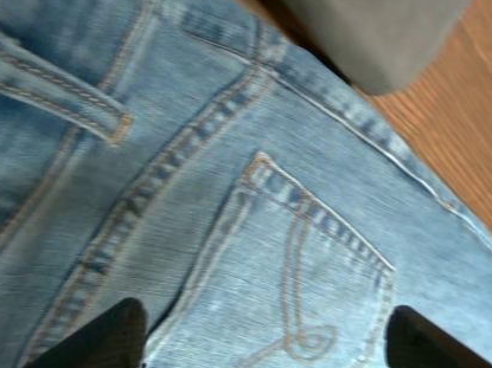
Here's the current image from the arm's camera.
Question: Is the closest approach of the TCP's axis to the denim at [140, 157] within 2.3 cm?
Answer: Nope.

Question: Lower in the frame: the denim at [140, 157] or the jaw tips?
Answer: The jaw tips.

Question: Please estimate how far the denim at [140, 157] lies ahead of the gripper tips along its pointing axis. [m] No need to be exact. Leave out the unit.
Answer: 0.06

